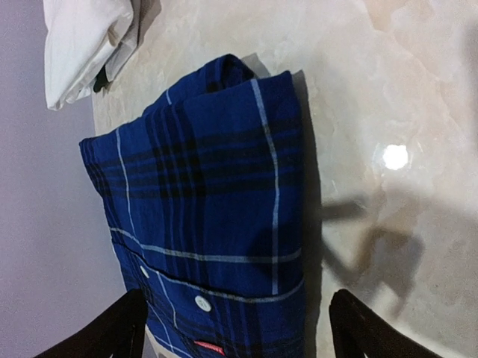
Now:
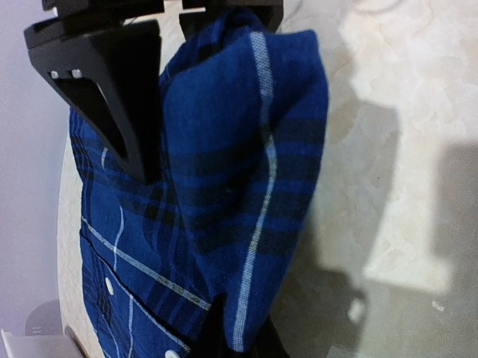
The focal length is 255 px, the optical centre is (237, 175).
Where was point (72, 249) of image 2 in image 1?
hidden
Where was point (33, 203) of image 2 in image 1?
[95, 259]
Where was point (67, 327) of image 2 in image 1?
[160, 354]
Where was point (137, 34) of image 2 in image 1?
moved
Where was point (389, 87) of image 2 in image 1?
[455, 185]
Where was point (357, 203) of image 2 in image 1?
[414, 304]
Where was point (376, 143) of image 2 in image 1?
[436, 252]
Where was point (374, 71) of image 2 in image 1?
[437, 163]
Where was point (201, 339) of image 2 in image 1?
on the gripper
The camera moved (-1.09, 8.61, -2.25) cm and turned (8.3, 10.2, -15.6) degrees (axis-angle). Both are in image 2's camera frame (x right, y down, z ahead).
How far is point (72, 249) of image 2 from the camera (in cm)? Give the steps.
Match in image 1: hidden, so can't triangulate
Estimated depth ≈ 35.5 cm
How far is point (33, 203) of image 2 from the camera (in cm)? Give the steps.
Match in image 1: (95, 259)
Lens distortion: too large to triangulate
Estimated depth ≈ 40.4 cm
